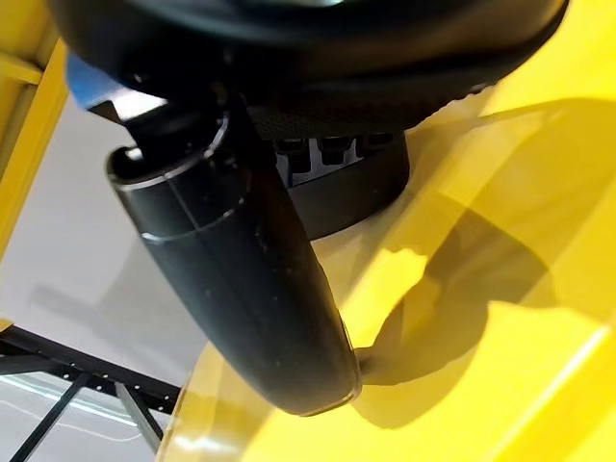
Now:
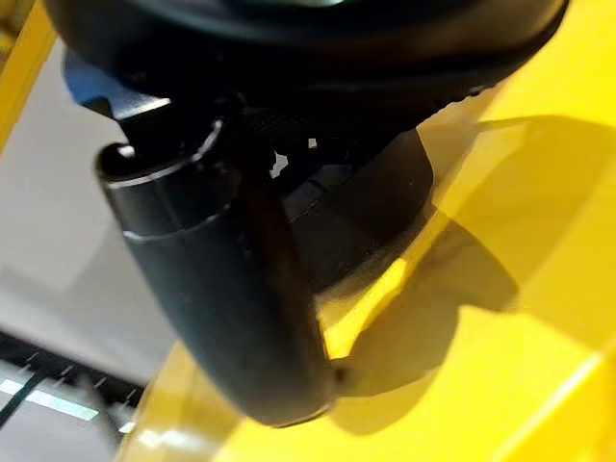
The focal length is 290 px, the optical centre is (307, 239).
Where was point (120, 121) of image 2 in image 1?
on the gripper
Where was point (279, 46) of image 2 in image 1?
on the gripper
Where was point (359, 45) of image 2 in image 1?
on the gripper
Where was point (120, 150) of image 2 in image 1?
on the gripper
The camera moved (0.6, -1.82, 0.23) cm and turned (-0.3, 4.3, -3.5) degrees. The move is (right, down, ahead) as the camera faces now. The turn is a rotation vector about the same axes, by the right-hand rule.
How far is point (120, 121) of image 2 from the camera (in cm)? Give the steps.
Same point in image 1: it moves with the camera, so can't triangulate
Estimated depth ~ 5.6 cm
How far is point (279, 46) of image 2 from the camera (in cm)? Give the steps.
Same point in image 1: it moves with the camera, so can't triangulate
Estimated depth ~ 4.7 cm
